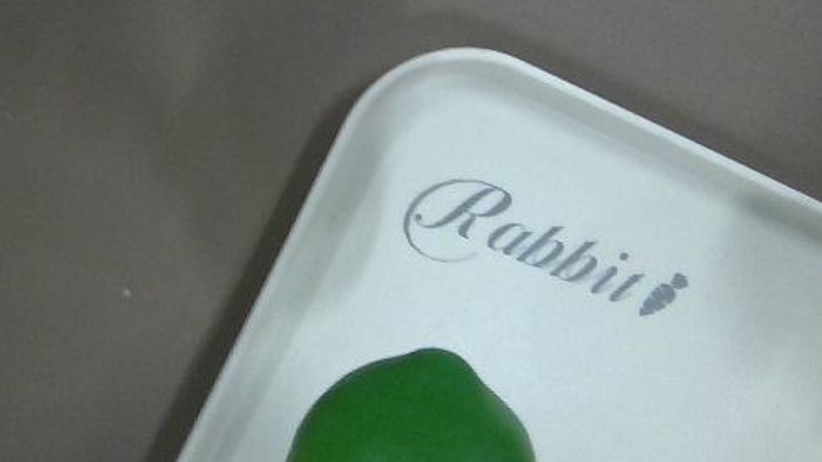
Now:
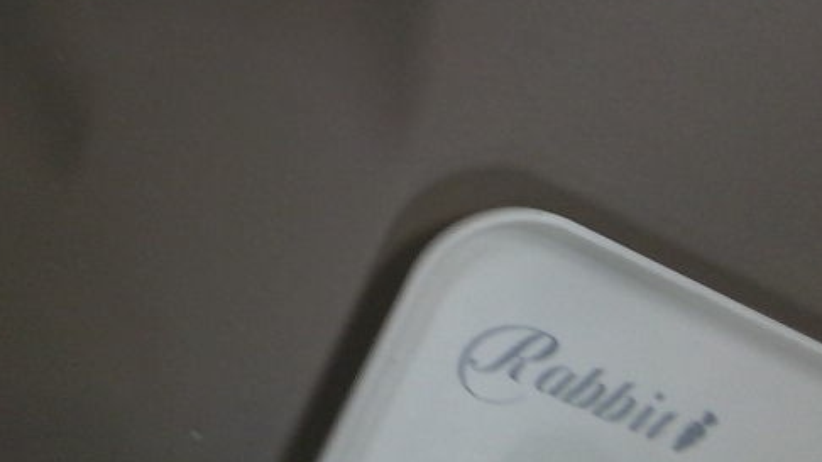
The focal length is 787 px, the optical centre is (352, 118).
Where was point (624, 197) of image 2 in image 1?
[580, 37]
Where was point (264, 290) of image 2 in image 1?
[193, 140]
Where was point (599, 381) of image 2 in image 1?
[557, 239]
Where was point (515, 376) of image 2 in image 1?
[465, 233]
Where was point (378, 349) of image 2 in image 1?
[310, 197]
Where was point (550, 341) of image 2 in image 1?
[502, 195]
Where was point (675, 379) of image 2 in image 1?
[641, 238]
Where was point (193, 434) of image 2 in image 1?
[128, 293]
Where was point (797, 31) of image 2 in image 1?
out of view
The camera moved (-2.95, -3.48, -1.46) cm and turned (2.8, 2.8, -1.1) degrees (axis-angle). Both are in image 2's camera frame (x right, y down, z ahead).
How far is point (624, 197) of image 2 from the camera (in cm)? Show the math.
Same point in image 1: (580, 37)
Lens distortion: small
Without the rotation = (580, 37) rotated by (-2.8, -2.8, 1.1) degrees = (539, 80)
Shift in y = 80 - 197 = -117 px
Pixels from centre = 80 - 118 = -38 px
Depth = (focal length × move down - pixels from centre × move ahead) / shift = (787 × (-3.48) - (-38) × (-1.46)) / (-117) = (-2738.76 - 55.48) / (-117) = -2794.24 / (-117) = 23.9 cm
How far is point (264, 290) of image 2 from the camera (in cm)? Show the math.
Same point in image 1: (193, 140)
Lens distortion: small
Without the rotation = (193, 140) rotated by (-2.8, -2.8, 1.1) degrees = (151, 176)
Shift in y = 176 - 290 = -114 px
Pixels from centre = 176 - 118 = 58 px
Depth = (focal length × move down - pixels from centre × move ahead) / shift = (787 × (-3.48) - 58 × (-1.46)) / (-114) = (-2738.76 - (-84.68)) / (-114) = -2654.08 / (-114) = 23.3 cm
